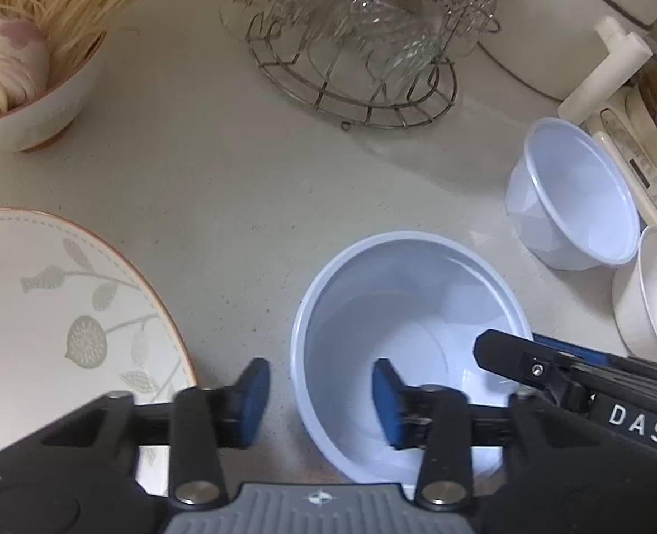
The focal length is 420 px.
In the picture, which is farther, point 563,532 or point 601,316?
point 601,316

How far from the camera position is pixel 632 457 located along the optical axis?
0.192ft

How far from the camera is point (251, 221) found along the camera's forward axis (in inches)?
8.83

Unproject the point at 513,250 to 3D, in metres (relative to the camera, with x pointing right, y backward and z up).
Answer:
(0.126, -0.267, 0.012)

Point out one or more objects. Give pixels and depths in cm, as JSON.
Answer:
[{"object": "leaf-patterned plate", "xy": [15, 312], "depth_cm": 15.7}]

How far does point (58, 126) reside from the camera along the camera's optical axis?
18.2 centimetres

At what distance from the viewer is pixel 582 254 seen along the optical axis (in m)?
0.230

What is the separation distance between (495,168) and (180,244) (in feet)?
0.750

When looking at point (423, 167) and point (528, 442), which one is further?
point (423, 167)

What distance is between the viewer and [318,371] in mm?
191

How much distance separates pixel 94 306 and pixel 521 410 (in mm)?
158

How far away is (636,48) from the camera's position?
222 mm

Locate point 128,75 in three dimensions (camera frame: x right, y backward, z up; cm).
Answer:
(-13.5, -24.1, 13.1)

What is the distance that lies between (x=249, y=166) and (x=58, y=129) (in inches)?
4.52

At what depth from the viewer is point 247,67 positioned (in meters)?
0.267

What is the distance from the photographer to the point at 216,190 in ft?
0.742

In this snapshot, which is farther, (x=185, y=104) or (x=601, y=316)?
(x=601, y=316)

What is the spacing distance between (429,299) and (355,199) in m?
0.078
